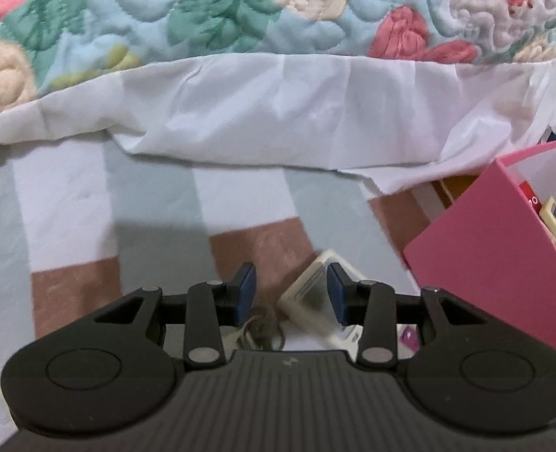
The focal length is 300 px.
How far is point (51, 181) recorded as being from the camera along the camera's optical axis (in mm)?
156

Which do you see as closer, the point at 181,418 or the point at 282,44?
the point at 181,418

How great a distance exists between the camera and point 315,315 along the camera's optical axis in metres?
0.170

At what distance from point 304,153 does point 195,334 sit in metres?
0.170

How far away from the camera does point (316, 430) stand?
0.140ft

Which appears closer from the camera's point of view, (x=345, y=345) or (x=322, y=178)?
(x=345, y=345)

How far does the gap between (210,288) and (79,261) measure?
0.417 ft

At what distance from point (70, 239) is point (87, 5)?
14.6 centimetres

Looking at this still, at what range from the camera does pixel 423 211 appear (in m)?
0.253

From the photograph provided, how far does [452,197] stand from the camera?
269mm

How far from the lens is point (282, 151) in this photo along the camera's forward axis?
0.679 ft

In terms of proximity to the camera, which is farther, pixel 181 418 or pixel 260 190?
pixel 260 190

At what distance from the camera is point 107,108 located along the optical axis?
14.3cm

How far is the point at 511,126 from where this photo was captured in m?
0.285

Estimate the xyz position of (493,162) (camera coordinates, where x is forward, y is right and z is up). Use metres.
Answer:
(0.131, 0.121, 0.033)

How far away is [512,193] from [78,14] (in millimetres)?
251

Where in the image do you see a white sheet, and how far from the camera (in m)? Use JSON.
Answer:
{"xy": [284, 109], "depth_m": 0.178}

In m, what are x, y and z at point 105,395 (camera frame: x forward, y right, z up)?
(0.046, -0.036, -0.036)

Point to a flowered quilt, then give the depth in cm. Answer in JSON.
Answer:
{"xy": [245, 3], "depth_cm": 12.8}
